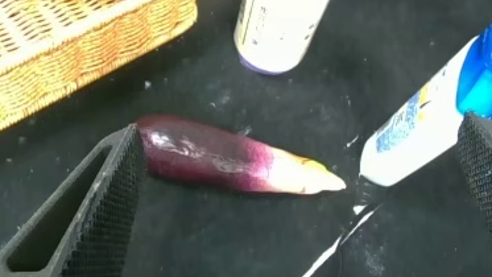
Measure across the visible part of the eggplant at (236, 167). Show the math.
Actual size: about 3.8 cm
Edge pixels: (232, 188), (244, 138)
Apparent size = sqrt((244 - 232)^2 + (188 - 138)^2) = 51 px
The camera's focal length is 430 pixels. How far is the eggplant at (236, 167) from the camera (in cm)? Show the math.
Distance from the camera = focal length * actual size / apparent size = 430 * 3.8 / 51 = 32.0 cm
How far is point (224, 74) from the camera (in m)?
0.37
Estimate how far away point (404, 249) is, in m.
0.35
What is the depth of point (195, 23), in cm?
39.0
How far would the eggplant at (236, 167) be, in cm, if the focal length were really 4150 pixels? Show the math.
Distance from the camera = focal length * actual size / apparent size = 4150 * 3.8 / 51 = 309.2 cm
